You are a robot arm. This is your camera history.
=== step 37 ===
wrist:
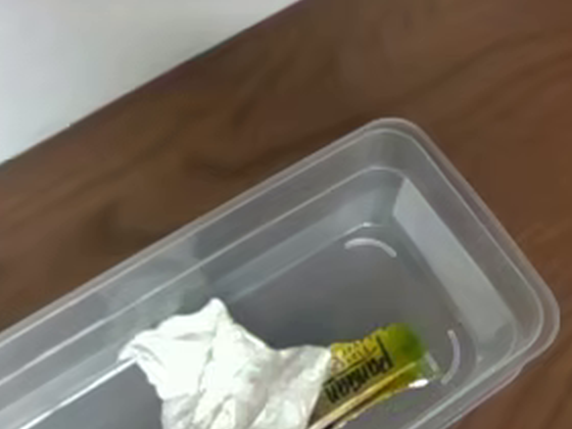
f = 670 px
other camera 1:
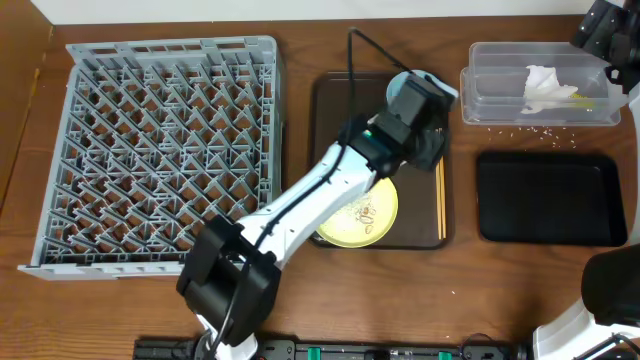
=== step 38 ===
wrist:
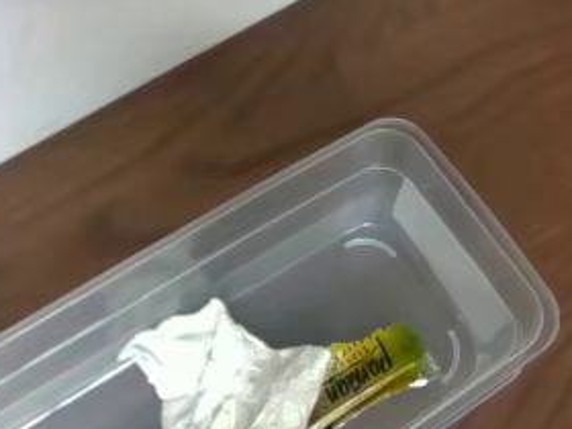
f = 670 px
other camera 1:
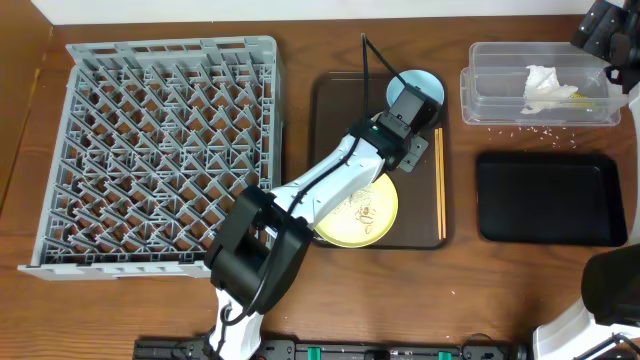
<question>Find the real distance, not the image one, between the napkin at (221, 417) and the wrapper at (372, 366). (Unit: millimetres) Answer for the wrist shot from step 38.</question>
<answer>87</answer>
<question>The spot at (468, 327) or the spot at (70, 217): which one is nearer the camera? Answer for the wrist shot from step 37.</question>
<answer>spot at (468, 327)</answer>
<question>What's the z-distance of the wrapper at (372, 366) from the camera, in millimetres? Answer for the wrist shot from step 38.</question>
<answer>357</answer>
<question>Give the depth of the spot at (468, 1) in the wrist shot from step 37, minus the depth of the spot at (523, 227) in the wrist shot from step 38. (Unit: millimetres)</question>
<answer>72</answer>
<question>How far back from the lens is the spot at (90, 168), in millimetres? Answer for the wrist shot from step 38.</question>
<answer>440</answer>
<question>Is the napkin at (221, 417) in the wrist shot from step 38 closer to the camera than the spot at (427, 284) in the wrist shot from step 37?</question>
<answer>yes</answer>
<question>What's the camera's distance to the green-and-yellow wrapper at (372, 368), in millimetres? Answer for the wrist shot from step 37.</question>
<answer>357</answer>
